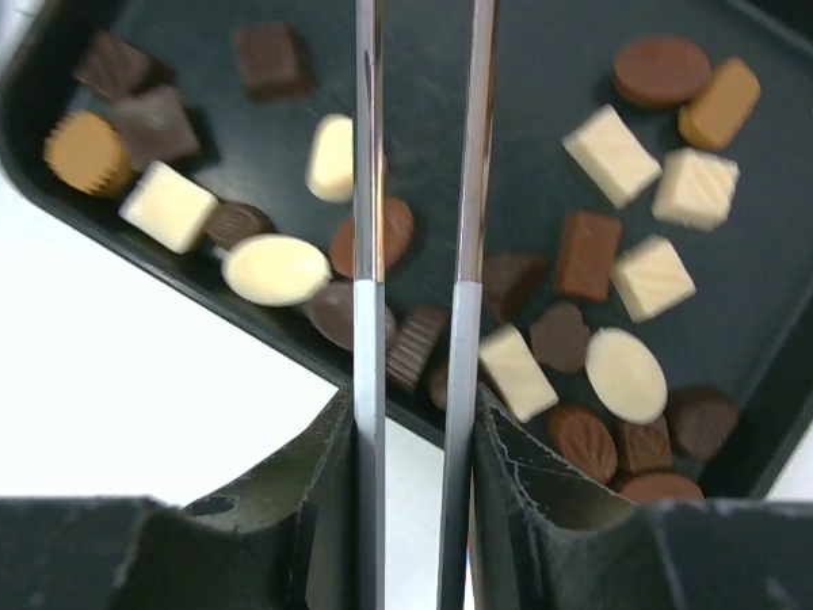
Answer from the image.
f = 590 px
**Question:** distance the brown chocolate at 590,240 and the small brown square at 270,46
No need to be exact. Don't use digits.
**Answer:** Six inches

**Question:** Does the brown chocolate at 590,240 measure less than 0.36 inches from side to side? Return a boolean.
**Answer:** False

